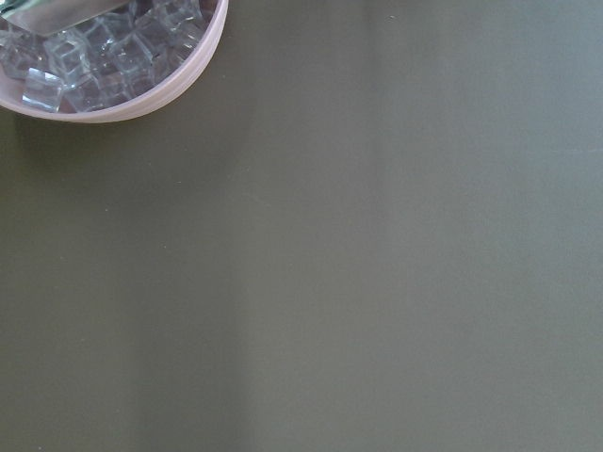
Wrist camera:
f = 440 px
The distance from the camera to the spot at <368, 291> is 36 cm.
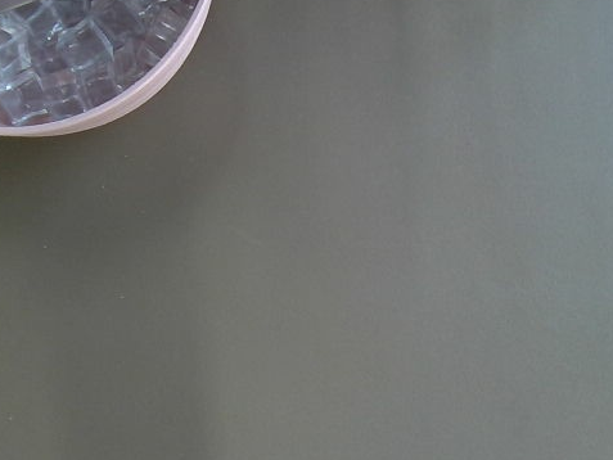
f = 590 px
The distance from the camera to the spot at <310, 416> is 36 cm.
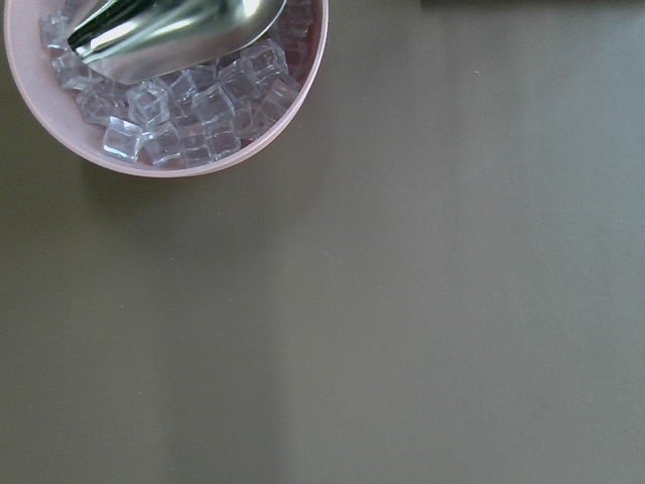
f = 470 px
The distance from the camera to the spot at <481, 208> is 37 cm.
